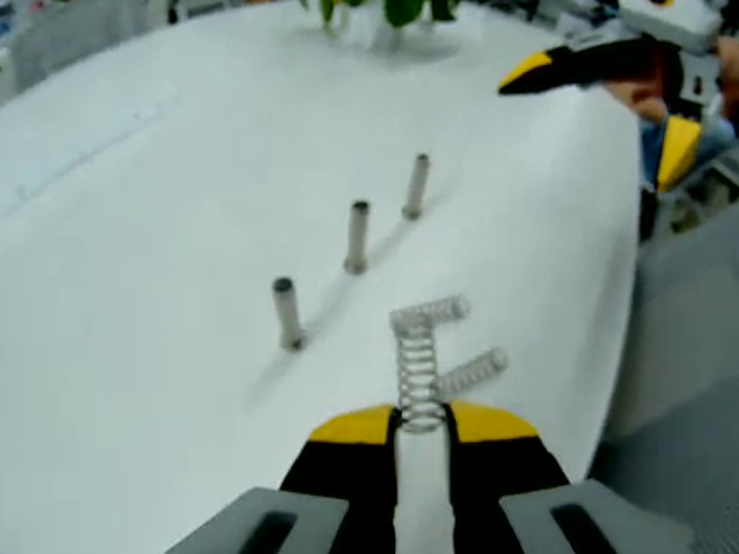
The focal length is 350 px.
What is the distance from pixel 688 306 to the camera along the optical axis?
8.46 inches

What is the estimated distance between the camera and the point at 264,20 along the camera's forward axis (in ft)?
2.38

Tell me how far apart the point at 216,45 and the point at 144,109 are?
0.30 m

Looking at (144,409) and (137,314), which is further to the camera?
(137,314)

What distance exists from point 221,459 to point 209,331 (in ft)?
0.27

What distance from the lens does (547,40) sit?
41.70 inches

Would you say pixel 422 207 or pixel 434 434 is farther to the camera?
pixel 422 207

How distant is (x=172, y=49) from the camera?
22.21 inches

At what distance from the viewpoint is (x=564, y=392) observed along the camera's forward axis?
0.21 meters

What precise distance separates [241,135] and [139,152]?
126mm

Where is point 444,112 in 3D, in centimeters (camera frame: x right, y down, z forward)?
(9.8, -22.2, 43.6)

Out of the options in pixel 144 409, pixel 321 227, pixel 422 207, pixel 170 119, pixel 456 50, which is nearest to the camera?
pixel 144 409

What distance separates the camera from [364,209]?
8.39 inches

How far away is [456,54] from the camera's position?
25.67 inches

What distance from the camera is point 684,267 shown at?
0.774 ft

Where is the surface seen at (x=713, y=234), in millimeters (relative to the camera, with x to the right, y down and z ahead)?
(318, -30, 213)

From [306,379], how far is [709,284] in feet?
1.08
